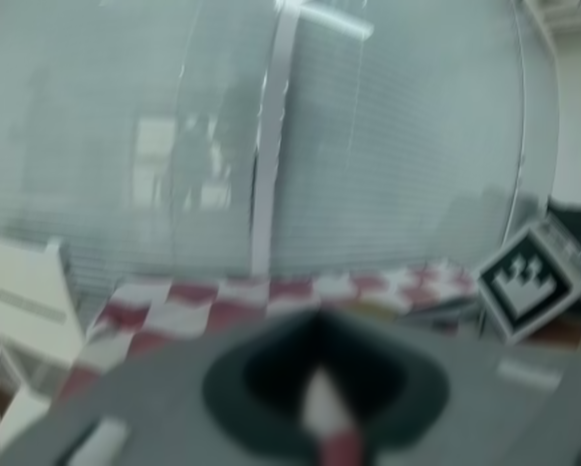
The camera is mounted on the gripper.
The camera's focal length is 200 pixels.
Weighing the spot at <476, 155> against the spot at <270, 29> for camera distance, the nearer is the spot at <270, 29>.
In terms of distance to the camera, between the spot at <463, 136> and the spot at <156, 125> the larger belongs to the spot at <463, 136>.
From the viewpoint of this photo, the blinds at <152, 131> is 27.2 centimeters away.
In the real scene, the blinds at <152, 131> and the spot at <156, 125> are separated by 1.1 centimeters, point to point.
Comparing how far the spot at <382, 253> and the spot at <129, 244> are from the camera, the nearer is the spot at <129, 244>.
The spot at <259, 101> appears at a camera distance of 29.4 centimeters.
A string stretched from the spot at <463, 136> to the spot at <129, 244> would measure 84.8 centimeters.
